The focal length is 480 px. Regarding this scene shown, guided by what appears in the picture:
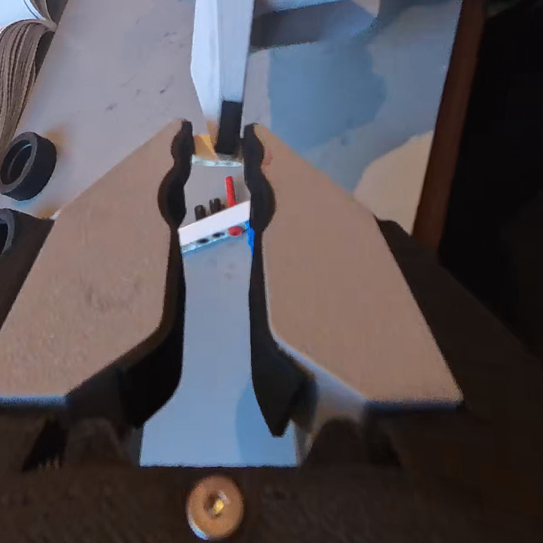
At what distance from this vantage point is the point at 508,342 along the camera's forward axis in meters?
0.079

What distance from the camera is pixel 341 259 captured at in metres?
0.089

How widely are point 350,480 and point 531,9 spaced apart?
28.5 centimetres

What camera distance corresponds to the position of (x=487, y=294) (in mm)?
249

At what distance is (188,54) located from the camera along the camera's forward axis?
0.237m

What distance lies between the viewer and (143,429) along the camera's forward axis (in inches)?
7.65

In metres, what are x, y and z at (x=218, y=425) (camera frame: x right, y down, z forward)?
(-0.020, 0.050, 0.180)

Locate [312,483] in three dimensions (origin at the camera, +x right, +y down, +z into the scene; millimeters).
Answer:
(4, 22, 58)

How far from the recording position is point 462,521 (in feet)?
0.189

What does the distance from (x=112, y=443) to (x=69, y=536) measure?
0.011m

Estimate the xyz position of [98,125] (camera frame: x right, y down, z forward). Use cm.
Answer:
(-10.2, -8.7, 26.2)

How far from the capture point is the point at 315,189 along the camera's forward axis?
0.338 feet

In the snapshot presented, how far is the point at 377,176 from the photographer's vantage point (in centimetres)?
16.9

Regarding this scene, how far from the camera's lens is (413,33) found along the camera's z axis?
173 mm
